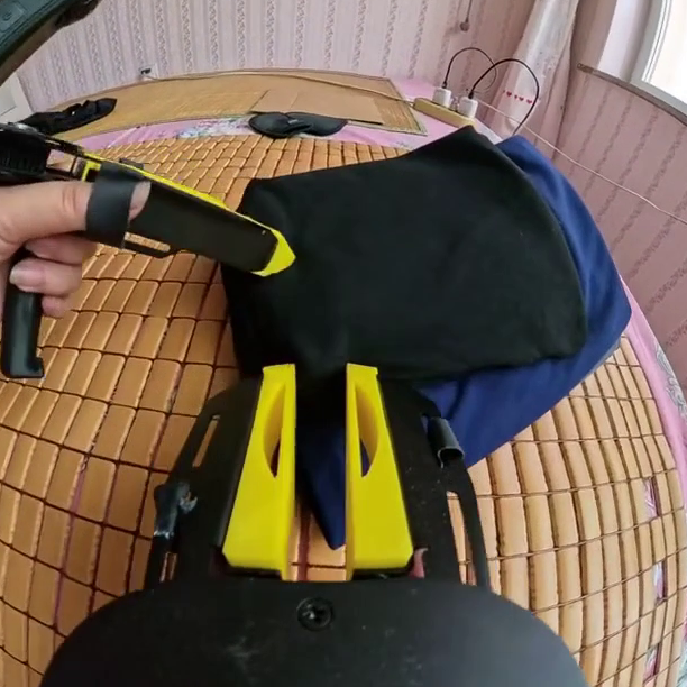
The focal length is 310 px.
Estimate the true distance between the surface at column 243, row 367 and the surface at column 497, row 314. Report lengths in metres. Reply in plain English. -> The distance of the surface at column 243, row 367 from the surface at column 497, row 314 is about 0.190 meters.
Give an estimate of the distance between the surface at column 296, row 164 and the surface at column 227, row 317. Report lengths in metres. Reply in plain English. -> The surface at column 296, row 164 and the surface at column 227, row 317 are 0.331 meters apart.
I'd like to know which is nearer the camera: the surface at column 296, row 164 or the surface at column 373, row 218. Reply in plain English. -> In this photo, of the surface at column 296, row 164 and the surface at column 373, row 218, the one closer to the camera is the surface at column 373, row 218.
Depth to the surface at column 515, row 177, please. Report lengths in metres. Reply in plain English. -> The estimated depth of the surface at column 515, row 177 from the camera is 0.244 meters.
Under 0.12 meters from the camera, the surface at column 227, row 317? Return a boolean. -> false
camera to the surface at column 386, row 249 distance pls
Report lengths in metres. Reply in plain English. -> The surface at column 386, row 249 lies at roughly 0.220 meters from the camera.
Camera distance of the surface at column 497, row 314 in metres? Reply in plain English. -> From the lens, the surface at column 497, row 314 is about 0.217 meters away.
